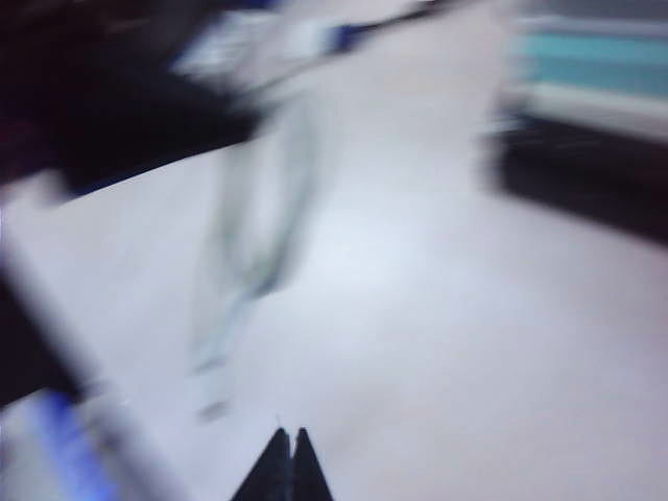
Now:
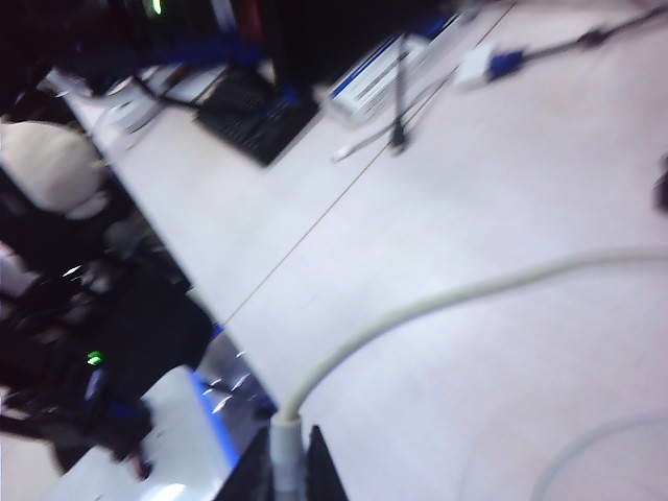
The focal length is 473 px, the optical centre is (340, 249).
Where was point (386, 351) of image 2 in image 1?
[245, 361]
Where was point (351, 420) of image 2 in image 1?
[206, 444]
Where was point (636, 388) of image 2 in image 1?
[485, 385]
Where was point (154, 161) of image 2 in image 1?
hidden
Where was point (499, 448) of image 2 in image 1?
[354, 463]
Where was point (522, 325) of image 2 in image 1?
[379, 322]
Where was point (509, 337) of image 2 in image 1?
[366, 337]
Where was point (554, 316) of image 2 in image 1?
[409, 310]
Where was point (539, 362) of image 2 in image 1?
[394, 363]
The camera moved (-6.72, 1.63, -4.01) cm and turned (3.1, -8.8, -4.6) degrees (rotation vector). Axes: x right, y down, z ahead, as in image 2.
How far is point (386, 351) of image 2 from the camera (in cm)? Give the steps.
In image 1: (245, 361)
Lens distortion: small
With the camera's turn undone = (245, 361) rotated by (-3.1, 8.8, 4.6) degrees = (308, 381)
Shift in x = 308 - 386 = -78 px
Pixels from centre = 308 - 340 = -32 px
Depth = (focal length × move right - pixels from centre × move ahead) / shift = (473 × (-6.72) - (-32) × (-4.01)) / (-78) = (-3178.56 - 128.32) / (-78) = -3306.88 / (-78) = 42.4 cm
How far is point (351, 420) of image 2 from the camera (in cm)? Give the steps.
In image 1: (206, 444)
Lens distortion: small
With the camera's turn undone = (206, 444) rotated by (-3.1, 8.8, 4.6) degrees = (264, 459)
Shift in x = 264 - 351 = -87 px
Pixels from centre = 264 - 340 = -76 px
Depth = (focal length × move right - pixels from centre × move ahead) / shift = (473 × (-6.72) - (-76) × (-4.01)) / (-87) = (-3178.56 - 304.76) / (-87) = -3483.32 / (-87) = 40.0 cm
